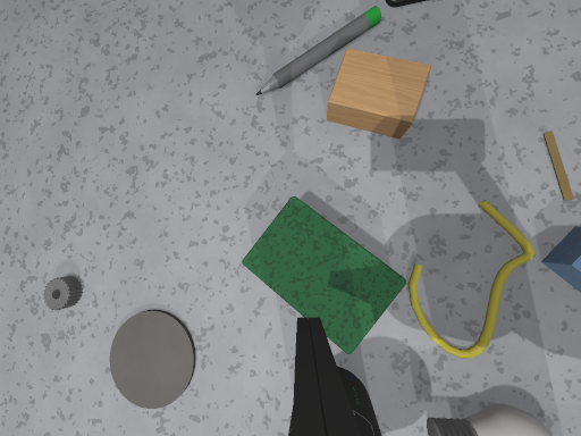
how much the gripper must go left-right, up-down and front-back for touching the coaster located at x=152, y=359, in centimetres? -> 14.4 to the left, 10.0 down and 7.7 forward
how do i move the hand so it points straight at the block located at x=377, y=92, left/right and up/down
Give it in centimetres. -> 6.3 to the right and 14.3 up
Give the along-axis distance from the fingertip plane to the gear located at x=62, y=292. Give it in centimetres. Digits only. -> 10.2
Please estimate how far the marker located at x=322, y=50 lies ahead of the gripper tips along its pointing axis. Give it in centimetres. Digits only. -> 13.9
